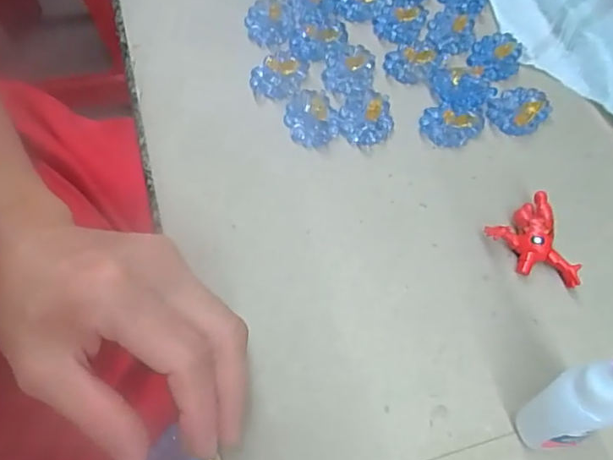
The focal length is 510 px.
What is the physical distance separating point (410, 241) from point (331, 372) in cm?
8.2

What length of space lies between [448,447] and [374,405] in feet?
0.121

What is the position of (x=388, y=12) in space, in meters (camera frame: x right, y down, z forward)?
(0.055, -0.146, 0.339)

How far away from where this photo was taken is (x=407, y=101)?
0.310 metres

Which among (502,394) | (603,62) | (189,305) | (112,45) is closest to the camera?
(189,305)

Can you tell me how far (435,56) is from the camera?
316mm

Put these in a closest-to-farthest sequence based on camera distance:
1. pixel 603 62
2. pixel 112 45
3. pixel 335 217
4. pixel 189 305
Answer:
pixel 189 305 < pixel 335 217 < pixel 603 62 < pixel 112 45

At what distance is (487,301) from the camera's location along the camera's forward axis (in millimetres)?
258

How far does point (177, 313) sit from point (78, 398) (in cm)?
4.9

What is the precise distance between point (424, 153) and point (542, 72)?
99 millimetres

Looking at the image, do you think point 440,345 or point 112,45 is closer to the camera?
point 440,345

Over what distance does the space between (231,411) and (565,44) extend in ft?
0.983

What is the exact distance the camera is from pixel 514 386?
24.2 centimetres

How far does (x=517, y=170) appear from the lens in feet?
0.948

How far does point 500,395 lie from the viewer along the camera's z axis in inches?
9.47

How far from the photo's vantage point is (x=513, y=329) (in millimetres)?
253

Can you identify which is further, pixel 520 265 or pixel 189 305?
pixel 520 265

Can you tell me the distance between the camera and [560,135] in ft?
0.979

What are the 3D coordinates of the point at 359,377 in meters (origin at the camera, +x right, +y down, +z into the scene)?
(0.025, 0.071, 0.243)

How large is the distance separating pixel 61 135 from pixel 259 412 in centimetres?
25.0

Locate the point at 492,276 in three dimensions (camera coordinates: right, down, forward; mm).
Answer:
(97, 24, 265)

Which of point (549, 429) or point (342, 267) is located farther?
point (342, 267)

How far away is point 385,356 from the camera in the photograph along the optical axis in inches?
9.74
